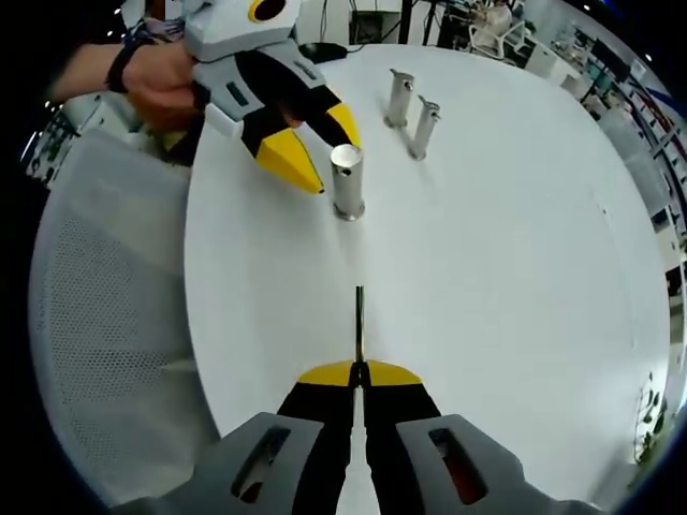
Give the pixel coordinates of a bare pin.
(346, 180)
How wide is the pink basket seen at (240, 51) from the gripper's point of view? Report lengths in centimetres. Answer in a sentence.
I can't see the pink basket here.
